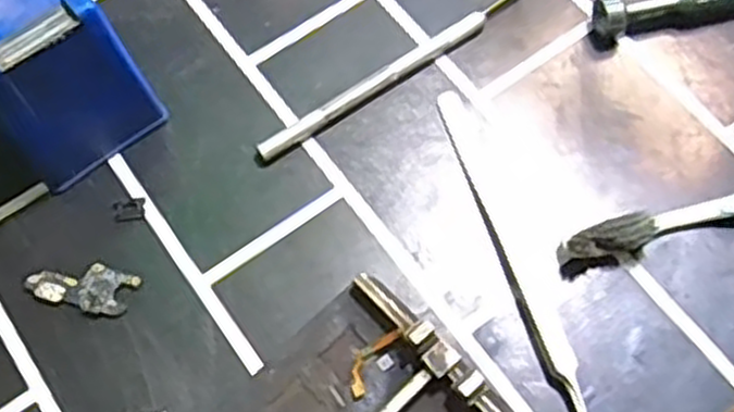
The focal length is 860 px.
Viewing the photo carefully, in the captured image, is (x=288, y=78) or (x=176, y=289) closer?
(x=176, y=289)

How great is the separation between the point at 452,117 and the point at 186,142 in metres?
0.11

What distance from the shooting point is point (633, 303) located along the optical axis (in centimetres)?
33.3

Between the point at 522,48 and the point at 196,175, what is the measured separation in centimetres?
15.3

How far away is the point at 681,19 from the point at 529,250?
0.13 metres

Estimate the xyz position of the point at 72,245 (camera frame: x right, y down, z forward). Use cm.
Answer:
(-11.9, 1.6, 34.3)

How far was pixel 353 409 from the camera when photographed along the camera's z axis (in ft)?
1.01

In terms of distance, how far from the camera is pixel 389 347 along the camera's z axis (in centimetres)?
31.5

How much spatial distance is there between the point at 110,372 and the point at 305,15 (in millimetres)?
178

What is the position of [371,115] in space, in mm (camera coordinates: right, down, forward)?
(2, -39, 367)

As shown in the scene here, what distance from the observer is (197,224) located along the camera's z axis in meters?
0.35

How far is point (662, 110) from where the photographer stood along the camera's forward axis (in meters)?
0.36

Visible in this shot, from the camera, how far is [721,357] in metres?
0.32

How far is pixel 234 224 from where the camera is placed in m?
0.35

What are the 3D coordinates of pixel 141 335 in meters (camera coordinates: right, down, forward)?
(-0.087, 0.050, 0.328)

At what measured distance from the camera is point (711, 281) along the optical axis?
13.25 inches

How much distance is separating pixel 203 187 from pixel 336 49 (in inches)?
3.43

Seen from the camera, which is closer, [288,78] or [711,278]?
[711,278]

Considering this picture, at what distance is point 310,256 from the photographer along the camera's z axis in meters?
0.34

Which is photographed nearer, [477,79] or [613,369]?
[613,369]

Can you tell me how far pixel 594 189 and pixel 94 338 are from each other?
206 mm
